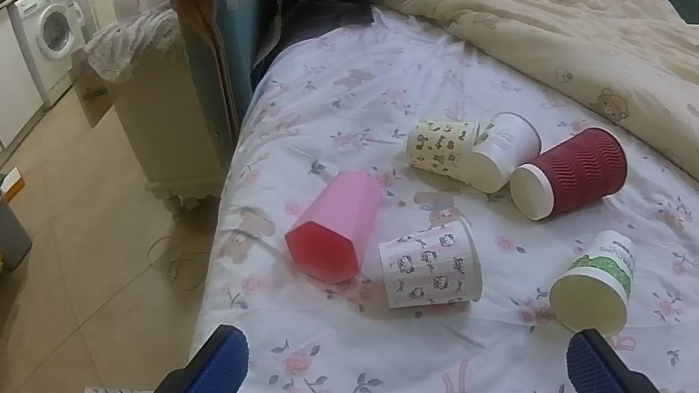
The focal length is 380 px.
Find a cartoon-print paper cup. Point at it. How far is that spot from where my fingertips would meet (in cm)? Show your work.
Where the fingertips would meet: pixel (406, 321), depth ≈ 13.1 cm
Cartoon-print paper cup: pixel (429, 267), depth ≈ 27.4 cm
Ahead = object depth - fingertip depth = 27.4 - 13.1 = 14.3 cm
Right of the fingertips ≈ 1.7 cm
Down from the fingertips ≈ -0.2 cm
Straight-line distance = √(ahead² + right² + down²) = √(14.3² + 1.7² + (-0.2)²) = 14.4 cm
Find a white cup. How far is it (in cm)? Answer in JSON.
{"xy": [508, 143], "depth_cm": 38.5}
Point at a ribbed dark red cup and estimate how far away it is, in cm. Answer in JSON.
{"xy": [586, 167], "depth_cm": 36.4}
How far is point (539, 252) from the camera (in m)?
0.356
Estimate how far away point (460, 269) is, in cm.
27.3
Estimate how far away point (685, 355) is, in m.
0.276
